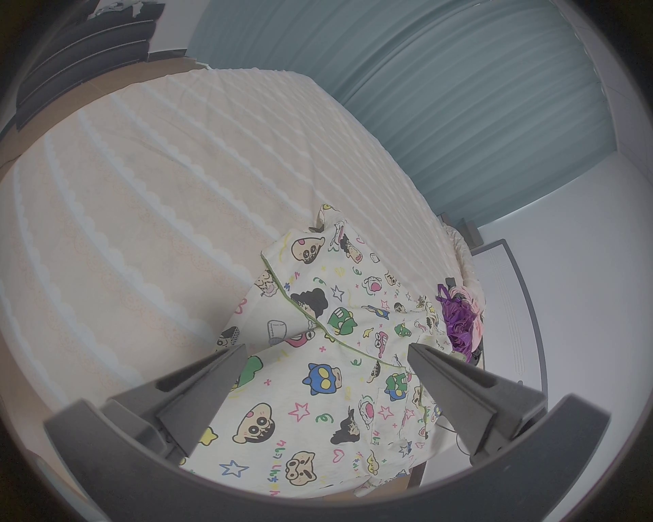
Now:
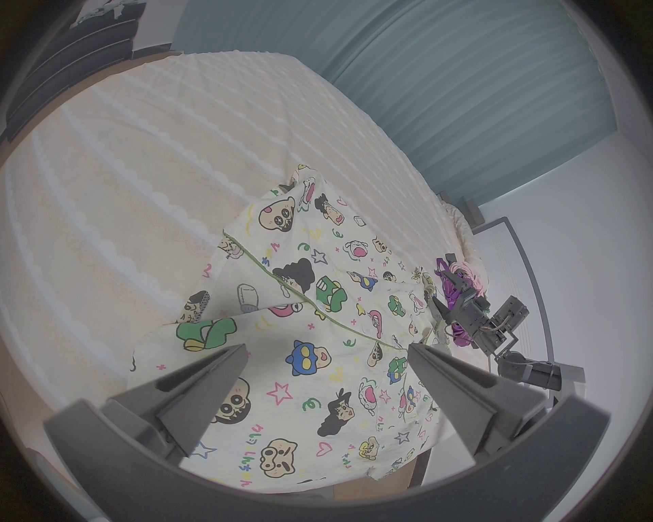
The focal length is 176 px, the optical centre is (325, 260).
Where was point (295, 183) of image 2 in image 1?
[324, 226]
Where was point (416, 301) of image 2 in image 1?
[420, 327]
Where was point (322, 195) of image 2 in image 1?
[344, 235]
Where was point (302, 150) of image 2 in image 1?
[325, 187]
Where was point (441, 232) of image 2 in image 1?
[442, 257]
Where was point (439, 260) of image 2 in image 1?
[440, 286]
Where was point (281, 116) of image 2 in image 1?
[304, 149]
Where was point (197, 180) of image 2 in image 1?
[236, 223]
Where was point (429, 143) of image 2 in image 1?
[432, 167]
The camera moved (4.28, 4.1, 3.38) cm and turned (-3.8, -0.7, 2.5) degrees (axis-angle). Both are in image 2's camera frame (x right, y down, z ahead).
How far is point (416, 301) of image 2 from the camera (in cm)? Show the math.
In image 1: (420, 327)
Lens distortion: too large to triangulate
Estimated depth ≈ 38.3 cm
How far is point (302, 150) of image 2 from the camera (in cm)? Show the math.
In image 1: (325, 187)
Lens distortion: too large to triangulate
Estimated depth ≈ 32.3 cm
